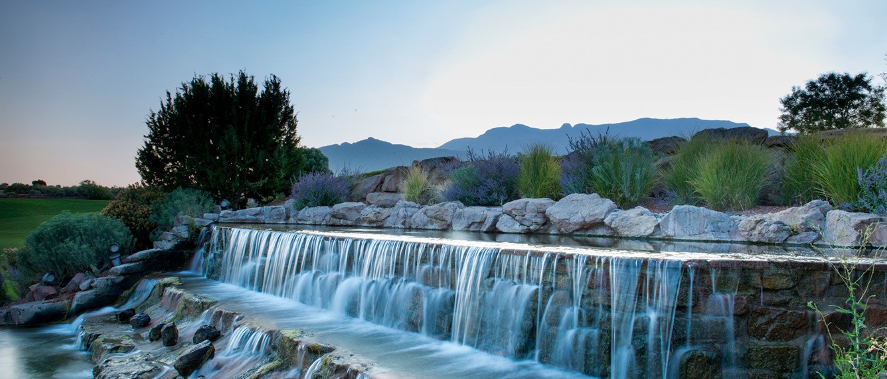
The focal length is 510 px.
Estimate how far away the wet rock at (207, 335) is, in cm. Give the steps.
Opposite edges: (192, 338), (221, 334)
True size ≈ 30.4 cm
Size in the image = √((221 − 192)² + (338 − 334)²) = 29 px
Depth = focal length × true size ÷ size in the image = 510 × 30.4 ÷ 29 = 534.6 cm
